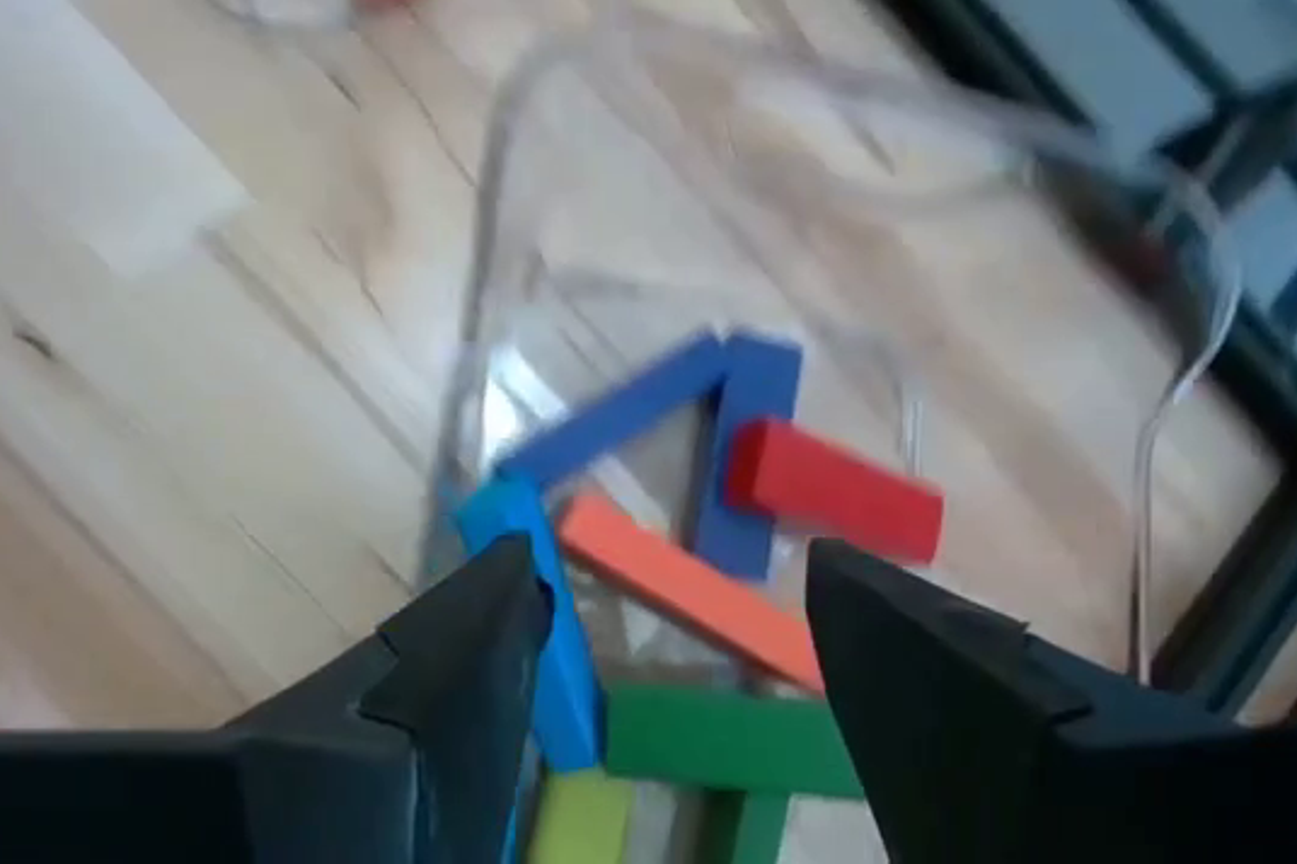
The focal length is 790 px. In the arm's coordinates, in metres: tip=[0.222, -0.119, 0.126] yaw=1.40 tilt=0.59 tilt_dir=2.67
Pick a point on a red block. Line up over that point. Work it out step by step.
Red block: pixel (804, 480)
Where the gripper would land: (572, 580)
Offset right in the picture ≈ 0.069 m
Offset up in the picture ≈ 0.029 m
Picture right, in the arm's axes = (cos(yaw), sin(yaw)) = (cos(1.40), sin(1.40)) = (0.170, 0.985)
Picture up, in the arm's axes = (-sin(yaw), cos(yaw)) = (-0.985, 0.170)
Move = offset right × picture right + offset up × picture up = 0.069 × (0.170, 0.985) + 0.029 × (-0.985, 0.170) = (-0.017, 0.073) m
Target = tip + move = (0.222, -0.119) + (-0.017, 0.073) = (0.205, -0.046) m
Length of the move = √((-0.017)² + 0.073²) = 0.075 m
Already lined up (within 0.02 m)? 0.075 ≥ 0.02, so no
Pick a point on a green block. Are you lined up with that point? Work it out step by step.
Green block: pixel (702, 739)
Where the gripper would land: (572, 580)
Offset right in the picture ≈ 0.034 m
Offset up in the picture ≈ -0.040 m
Picture right, in the arm's axes = (cos(yaw), sin(yaw)) = (cos(1.40), sin(1.40)) = (0.170, 0.985)
Picture up, in the arm's axes = (-sin(yaw), cos(yaw)) = (-0.985, 0.170)
Move = offset right × picture right + offset up × picture up = 0.034 × (0.170, 0.985) + (-0.040) × (-0.985, 0.170) = (0.045, 0.027) m
Target = tip + move = (0.222, -0.119) + (0.045, 0.027) = (0.267, -0.092) m
Length of the move = √(0.045² + 0.027²) = 0.052 m
Lined up (within 0.02 m)? 0.052 ≥ 0.02, so no
